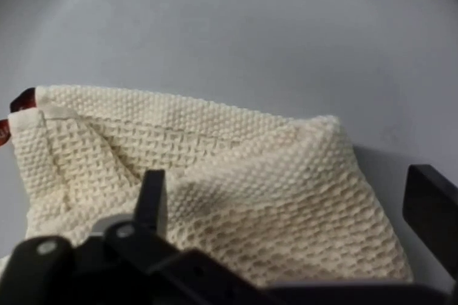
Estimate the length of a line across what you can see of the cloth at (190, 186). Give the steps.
Physical size ≈ 15.9 cm
Opposite edges: (18, 163), (383, 213)
Size in pixels = √((383 - 18)² + (213 - 163)²) = 368 px
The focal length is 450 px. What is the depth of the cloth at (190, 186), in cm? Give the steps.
Depth = focal length · physical size / size in pixels = 450 · 15.9 / 368 = 19.4 cm
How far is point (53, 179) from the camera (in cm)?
20.2
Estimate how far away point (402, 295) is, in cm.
9.5
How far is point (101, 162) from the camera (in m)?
0.20
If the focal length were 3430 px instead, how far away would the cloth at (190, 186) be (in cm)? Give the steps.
Depth = focal length · physical size / size in pixels = 3430 · 15.9 / 368 = 148.2 cm
